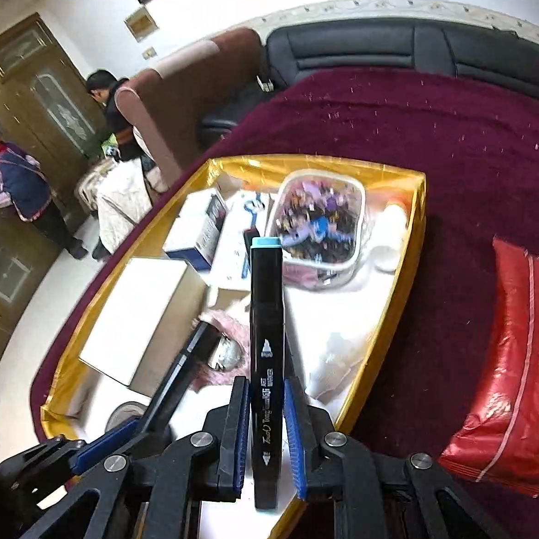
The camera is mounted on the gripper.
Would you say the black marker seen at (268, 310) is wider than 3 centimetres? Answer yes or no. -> no
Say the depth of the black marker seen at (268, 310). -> Its depth is about 11.0 centimetres.
